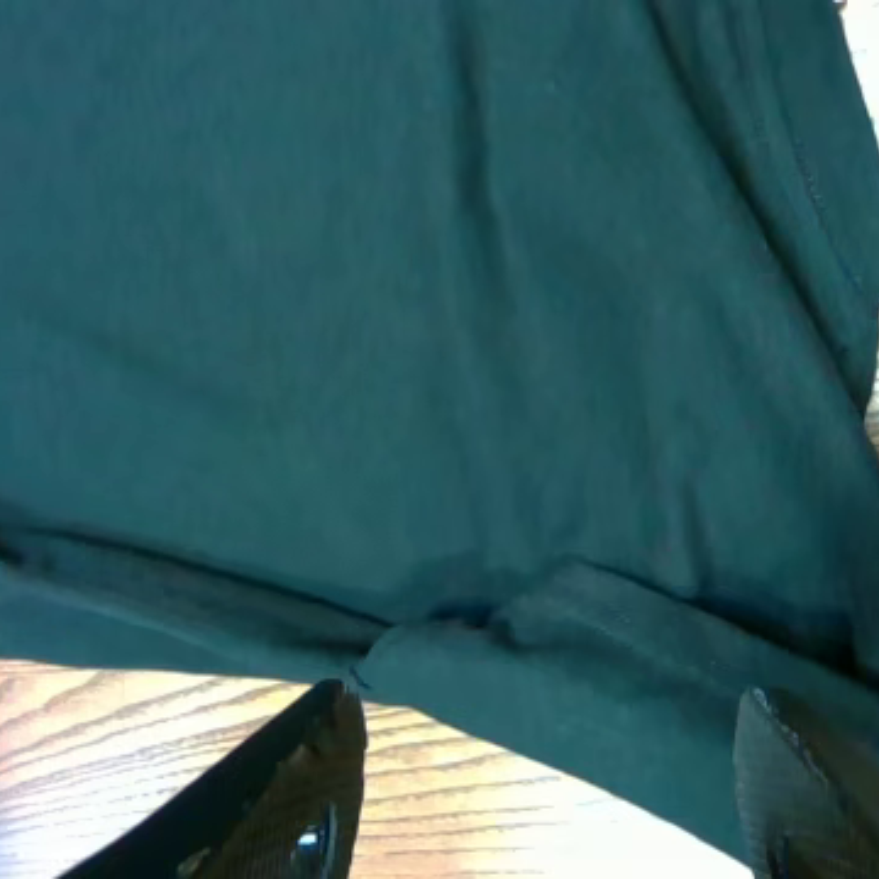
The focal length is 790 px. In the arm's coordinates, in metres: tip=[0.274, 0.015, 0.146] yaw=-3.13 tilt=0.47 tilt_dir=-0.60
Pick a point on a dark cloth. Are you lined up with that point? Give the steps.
Dark cloth: pixel (335, 367)
Where the gripper would land: (749, 475)
Gap right in the image ≈ -0.151 m
Gap up in the image ≈ 0.027 m
Image right, in the arm's axes = (cos(yaw), sin(yaw)) = (cos(-3.13), sin(-3.13)) = (-1.000, -0.012)
Image up, in the arm's axes = (-sin(yaw), cos(yaw)) = (0.012, -1.000)
Move = gap right * image right + gap up * image up = -0.151 * (-1.000, -0.012) + 0.027 * (0.012, -1.000) = (0.151, -0.025) m
Target = tip + move = (0.274, 0.015) + (0.151, -0.025) = (0.425, -0.010) m
Distance to move = sqrt(0.151^2 + (-0.025)^2) = 0.153 m
Lined up (within 0.02 m)? 0.153 >= 0.02, so no
